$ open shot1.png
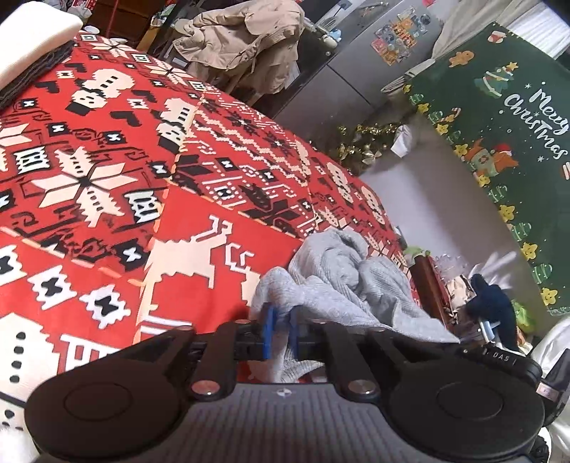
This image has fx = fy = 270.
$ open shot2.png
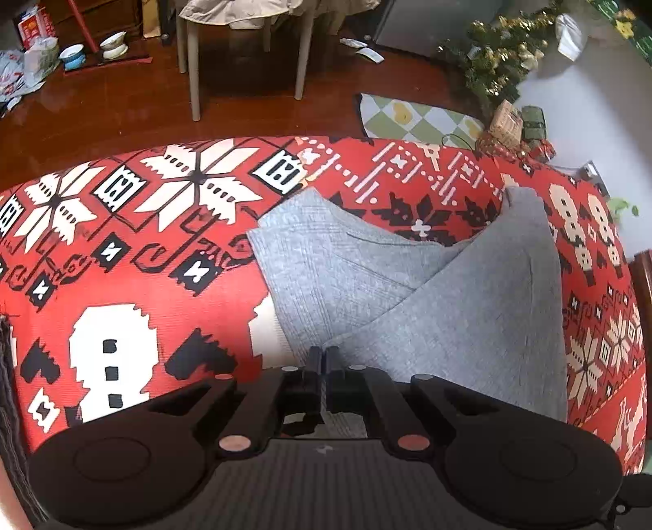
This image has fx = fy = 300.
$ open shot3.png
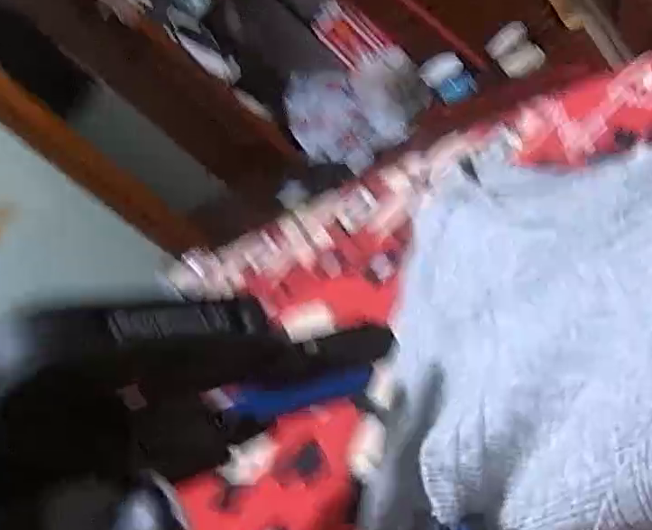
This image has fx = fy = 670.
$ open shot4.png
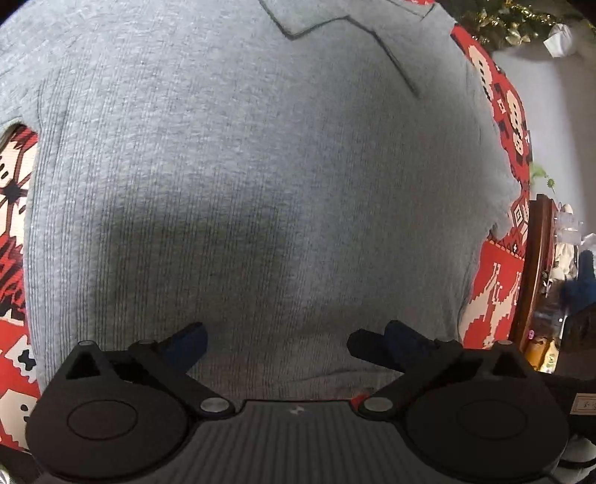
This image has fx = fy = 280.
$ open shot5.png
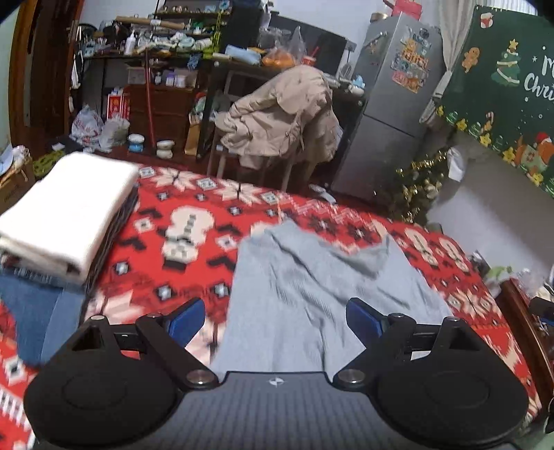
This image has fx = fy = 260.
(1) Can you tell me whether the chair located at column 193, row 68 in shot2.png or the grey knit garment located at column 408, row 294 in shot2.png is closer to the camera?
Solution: The grey knit garment is the nearer one.
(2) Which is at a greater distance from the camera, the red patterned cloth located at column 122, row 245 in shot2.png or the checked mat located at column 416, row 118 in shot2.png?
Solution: It's the checked mat.
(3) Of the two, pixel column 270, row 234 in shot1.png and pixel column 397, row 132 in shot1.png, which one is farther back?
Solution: Probably pixel column 397, row 132 in shot1.png.
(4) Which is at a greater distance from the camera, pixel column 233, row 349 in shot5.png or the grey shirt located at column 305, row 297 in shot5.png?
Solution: The grey shirt located at column 305, row 297 in shot5.png is the more distant one.
